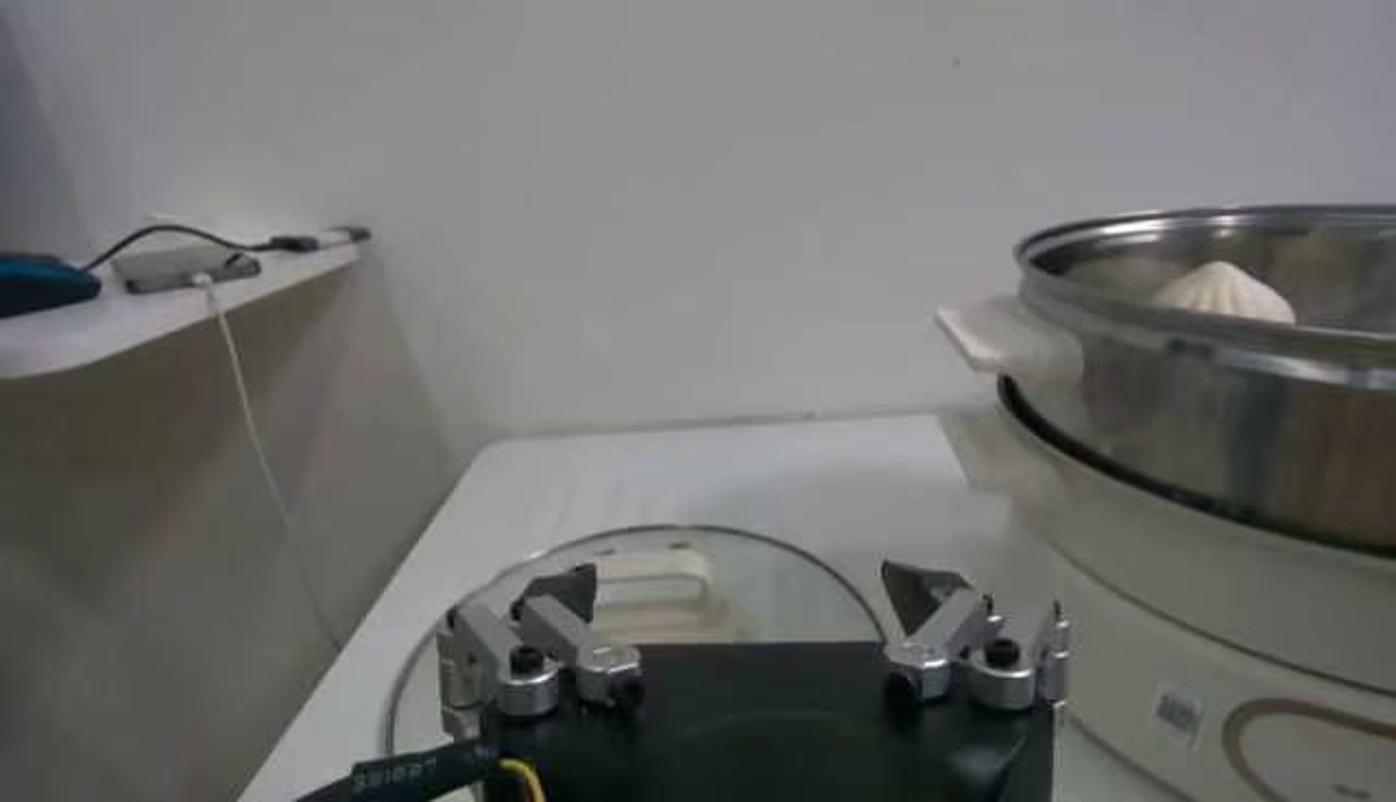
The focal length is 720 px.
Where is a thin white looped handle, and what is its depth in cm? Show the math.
Location: (1011, 343)
Opposite edges: (949, 339), (1078, 339)
Apparent span = 1078 - 949 = 129 px
Actual span ≈ 5.4 cm
Depth = focal length * actual span / apparent span = 720 * 5.4 / 129 = 30.1 cm
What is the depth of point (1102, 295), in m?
0.281
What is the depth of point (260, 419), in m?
0.764
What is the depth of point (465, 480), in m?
0.673
